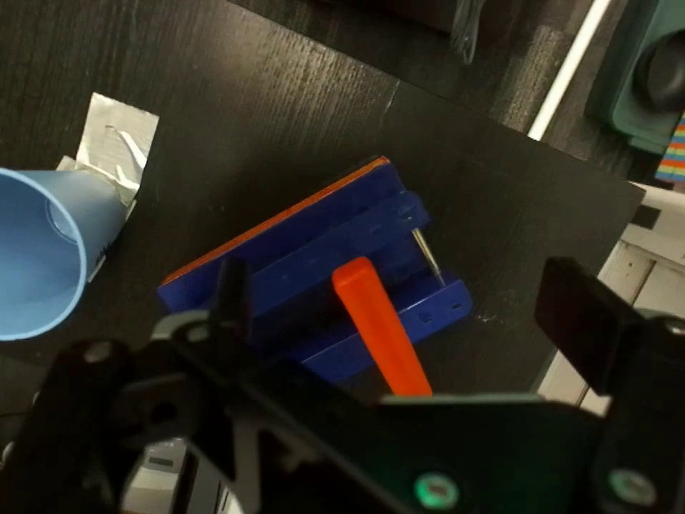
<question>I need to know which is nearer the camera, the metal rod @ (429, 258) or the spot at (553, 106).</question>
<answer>metal rod @ (429, 258)</answer>
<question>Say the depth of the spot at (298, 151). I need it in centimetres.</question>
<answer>37.9</answer>
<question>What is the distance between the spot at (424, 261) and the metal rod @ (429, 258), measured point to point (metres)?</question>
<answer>0.005</answer>
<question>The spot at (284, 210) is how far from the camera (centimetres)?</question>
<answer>38.4</answer>
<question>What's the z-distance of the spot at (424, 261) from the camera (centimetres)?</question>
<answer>38.9</answer>
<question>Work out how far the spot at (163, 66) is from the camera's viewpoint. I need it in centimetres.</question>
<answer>35.4</answer>
